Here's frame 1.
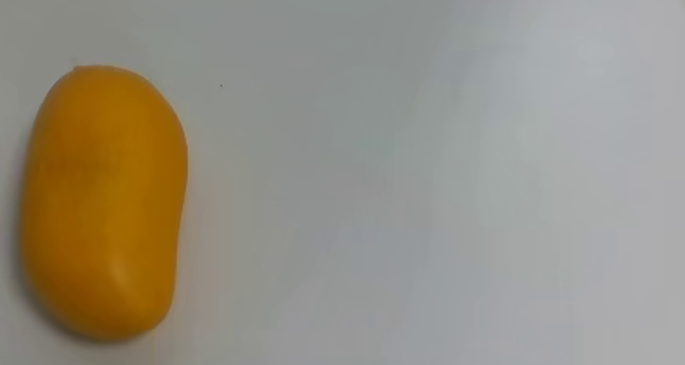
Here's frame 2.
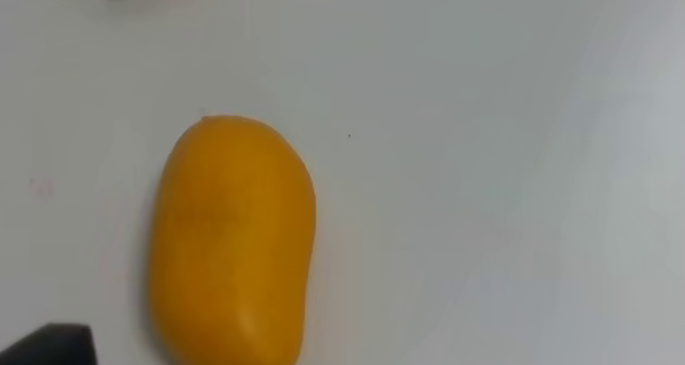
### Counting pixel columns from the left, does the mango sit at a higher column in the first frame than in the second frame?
no

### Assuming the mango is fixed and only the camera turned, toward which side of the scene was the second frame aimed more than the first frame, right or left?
left

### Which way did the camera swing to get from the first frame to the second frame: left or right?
left

